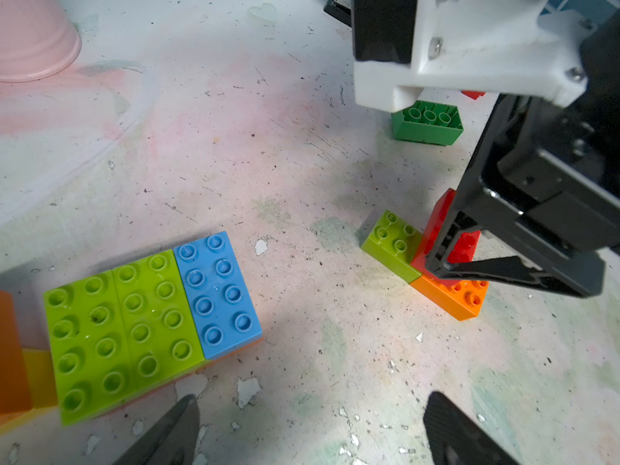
i need the depth for the spot at (178, 237)
Answer in centimeters.
=> 19.6
From where this photo was taken, how far away is the spot at (253, 422) in centimeters?
=> 15.4
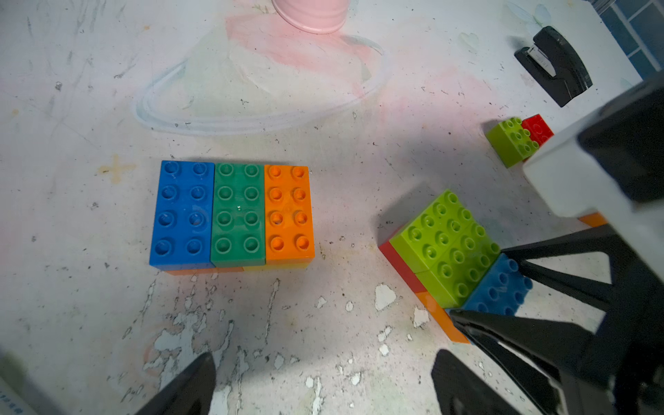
i need the depth for the spot at (329, 282)
Answer in centimeters.
=> 18.8
From where this photo was taken, how far away is the spot at (255, 186) in centimeters?
=> 15.3
